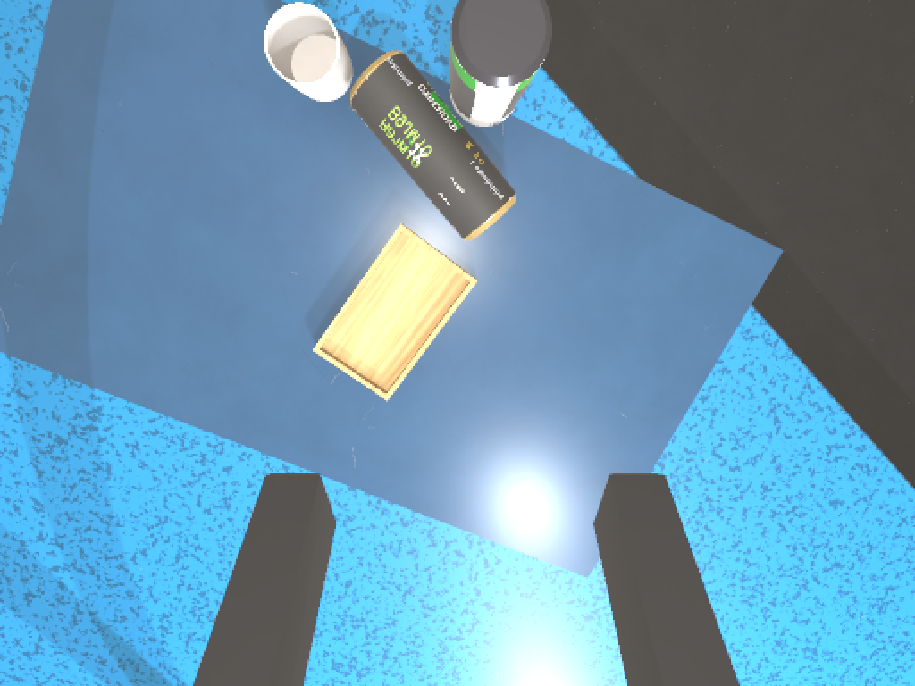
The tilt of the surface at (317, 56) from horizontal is 0°.
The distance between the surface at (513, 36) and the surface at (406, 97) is 10.3 cm.
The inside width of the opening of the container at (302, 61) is 4.5 cm.
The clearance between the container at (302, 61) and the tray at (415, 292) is 10.4 cm.
